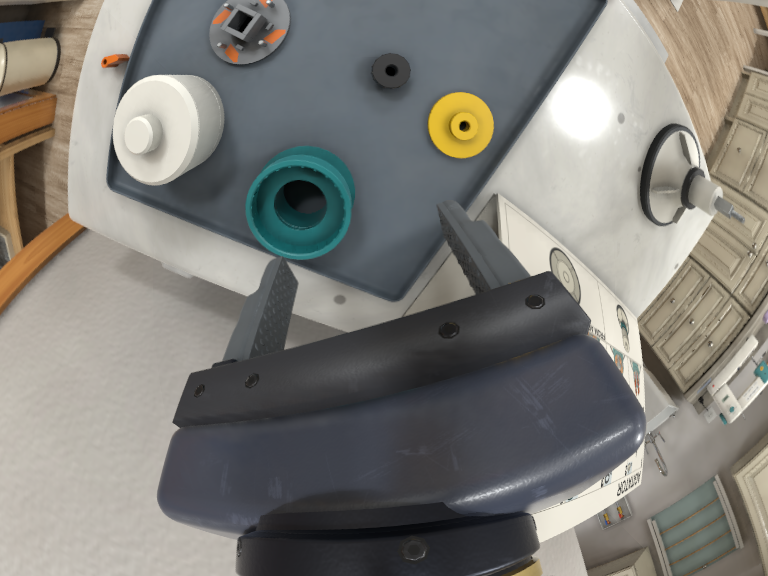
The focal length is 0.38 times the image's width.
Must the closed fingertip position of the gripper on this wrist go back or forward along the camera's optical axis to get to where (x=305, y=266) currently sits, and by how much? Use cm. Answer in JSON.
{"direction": "forward", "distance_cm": 11.7}

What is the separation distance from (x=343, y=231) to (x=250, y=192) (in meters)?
0.074

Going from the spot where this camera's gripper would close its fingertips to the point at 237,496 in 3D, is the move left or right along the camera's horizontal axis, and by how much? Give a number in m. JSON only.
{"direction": "left", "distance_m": 0.017}

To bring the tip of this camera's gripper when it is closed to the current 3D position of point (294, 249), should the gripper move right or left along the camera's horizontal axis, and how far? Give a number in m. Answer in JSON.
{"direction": "left", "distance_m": 0.059}

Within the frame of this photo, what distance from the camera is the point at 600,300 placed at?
0.311 metres

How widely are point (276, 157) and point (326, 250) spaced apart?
0.085 m

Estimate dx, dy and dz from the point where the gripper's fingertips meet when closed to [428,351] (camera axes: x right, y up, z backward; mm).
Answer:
(21, -36, 94)

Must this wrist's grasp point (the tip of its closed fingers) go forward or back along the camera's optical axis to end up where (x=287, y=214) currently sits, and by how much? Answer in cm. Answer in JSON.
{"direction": "forward", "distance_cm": 7.7}

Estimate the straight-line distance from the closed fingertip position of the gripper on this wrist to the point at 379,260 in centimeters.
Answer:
13.4

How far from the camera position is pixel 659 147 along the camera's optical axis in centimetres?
21.0

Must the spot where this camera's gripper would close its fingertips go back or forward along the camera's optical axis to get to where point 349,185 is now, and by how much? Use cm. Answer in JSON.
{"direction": "forward", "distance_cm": 7.8}

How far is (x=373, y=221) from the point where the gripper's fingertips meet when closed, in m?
0.115

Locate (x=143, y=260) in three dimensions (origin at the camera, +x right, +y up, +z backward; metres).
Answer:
(-0.425, 0.049, -0.397)

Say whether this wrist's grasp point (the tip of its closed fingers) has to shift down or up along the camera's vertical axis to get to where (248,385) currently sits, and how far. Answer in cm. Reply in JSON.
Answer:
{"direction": "down", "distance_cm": 4.8}

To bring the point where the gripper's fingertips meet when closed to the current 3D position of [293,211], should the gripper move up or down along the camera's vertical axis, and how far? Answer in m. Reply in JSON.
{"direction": "up", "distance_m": 0.044}

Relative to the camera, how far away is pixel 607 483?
0.702 feet

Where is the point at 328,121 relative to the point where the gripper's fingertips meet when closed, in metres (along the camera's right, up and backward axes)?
(-0.033, 0.109, -0.051)

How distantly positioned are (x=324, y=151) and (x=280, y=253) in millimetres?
87

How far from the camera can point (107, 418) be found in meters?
0.208

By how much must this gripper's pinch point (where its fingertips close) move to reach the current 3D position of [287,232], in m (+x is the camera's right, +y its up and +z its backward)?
(-0.065, 0.021, -0.068)
